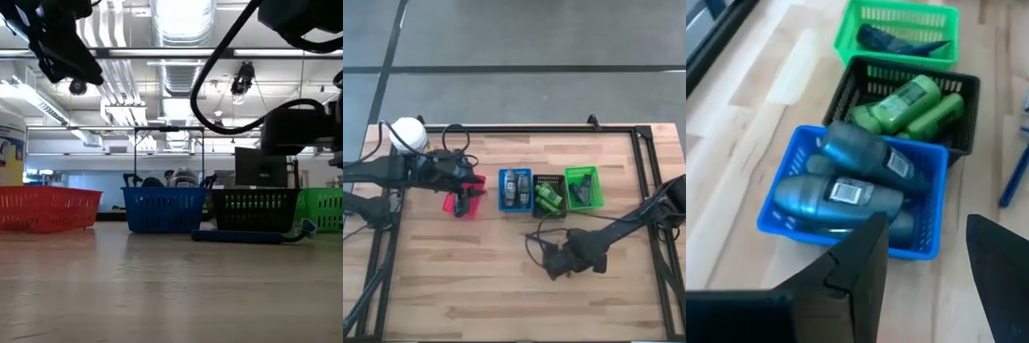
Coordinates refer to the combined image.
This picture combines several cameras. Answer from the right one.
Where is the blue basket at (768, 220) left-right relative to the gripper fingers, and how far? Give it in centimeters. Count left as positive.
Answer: 12.3
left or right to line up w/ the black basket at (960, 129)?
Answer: right
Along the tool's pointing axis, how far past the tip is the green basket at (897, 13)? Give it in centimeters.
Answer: 39.2
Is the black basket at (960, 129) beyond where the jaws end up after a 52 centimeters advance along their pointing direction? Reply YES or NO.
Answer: NO.
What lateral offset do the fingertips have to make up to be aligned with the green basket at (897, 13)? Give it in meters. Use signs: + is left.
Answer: 0.015
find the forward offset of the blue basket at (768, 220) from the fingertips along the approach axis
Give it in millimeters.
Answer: 142
